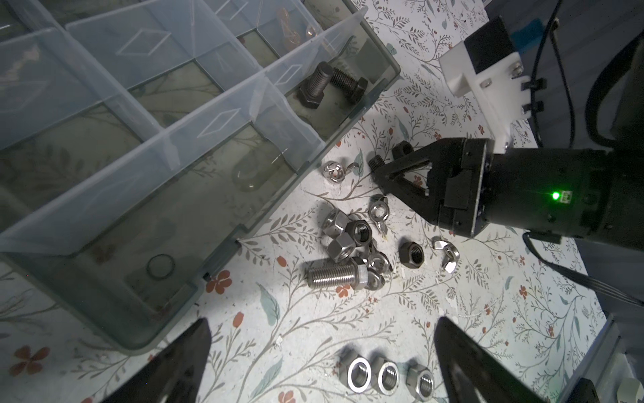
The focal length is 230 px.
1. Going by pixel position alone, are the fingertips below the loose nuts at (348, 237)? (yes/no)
Yes.
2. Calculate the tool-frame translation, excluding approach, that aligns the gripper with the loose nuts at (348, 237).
It's 2.3 cm right and 2.5 cm down.
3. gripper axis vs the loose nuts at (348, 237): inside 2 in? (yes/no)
yes
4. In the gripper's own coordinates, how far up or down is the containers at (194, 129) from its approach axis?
Shift 6.3 cm up.
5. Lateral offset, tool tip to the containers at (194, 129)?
That's 7.5 cm left.
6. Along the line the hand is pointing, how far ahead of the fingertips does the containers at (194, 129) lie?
The containers at (194, 129) is 7.4 cm ahead.
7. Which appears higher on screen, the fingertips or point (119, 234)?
Point (119, 234) is higher in the photo.
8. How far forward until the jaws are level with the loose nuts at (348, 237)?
Still 9.6 cm.
